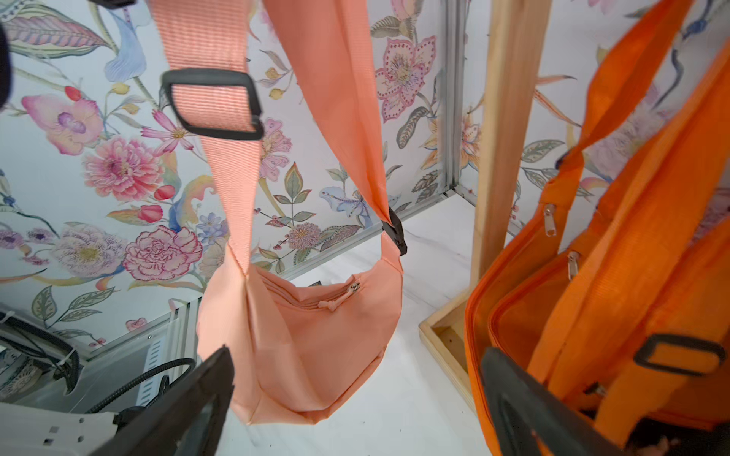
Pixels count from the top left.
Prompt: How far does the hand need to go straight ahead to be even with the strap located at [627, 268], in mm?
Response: about 50 mm

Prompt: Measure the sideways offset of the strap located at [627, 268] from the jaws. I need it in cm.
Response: 14.5 cm to the right

